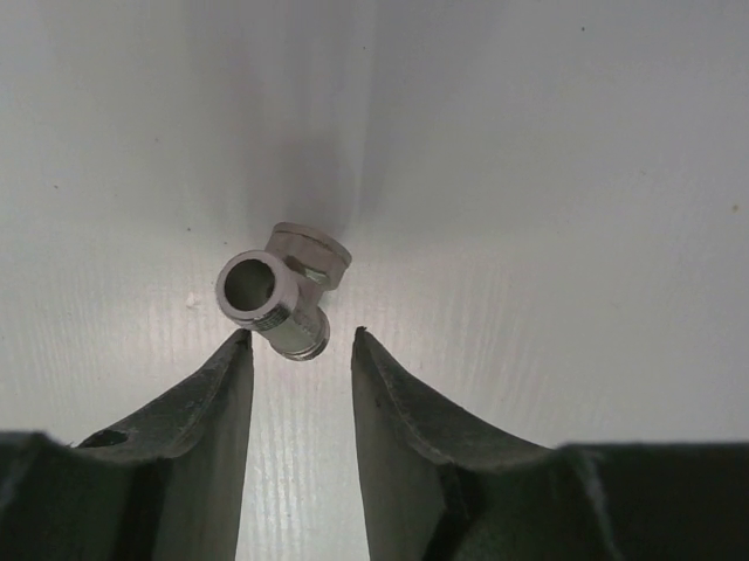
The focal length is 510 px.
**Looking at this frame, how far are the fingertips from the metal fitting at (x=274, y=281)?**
roughly 1.2 inches

